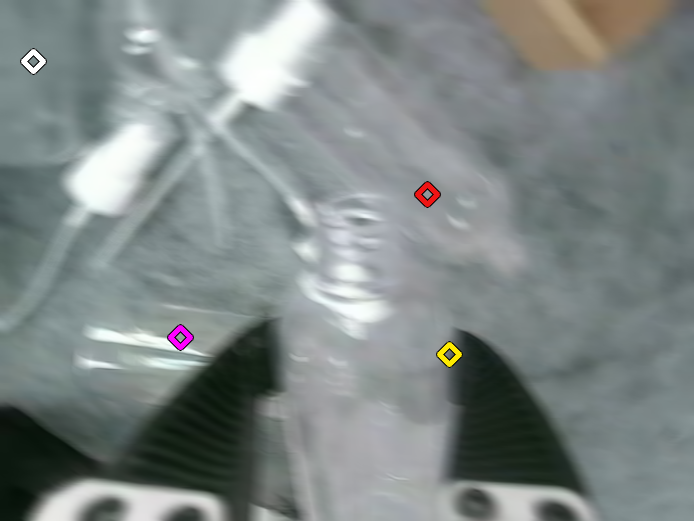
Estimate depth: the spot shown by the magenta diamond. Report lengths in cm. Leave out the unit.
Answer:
23.2
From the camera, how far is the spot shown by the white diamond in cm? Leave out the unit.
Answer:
19.2
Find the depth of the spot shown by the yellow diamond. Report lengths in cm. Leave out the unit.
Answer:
12.2
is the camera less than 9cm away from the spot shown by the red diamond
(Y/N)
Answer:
N.
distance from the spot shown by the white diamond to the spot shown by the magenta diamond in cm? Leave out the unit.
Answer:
12.9
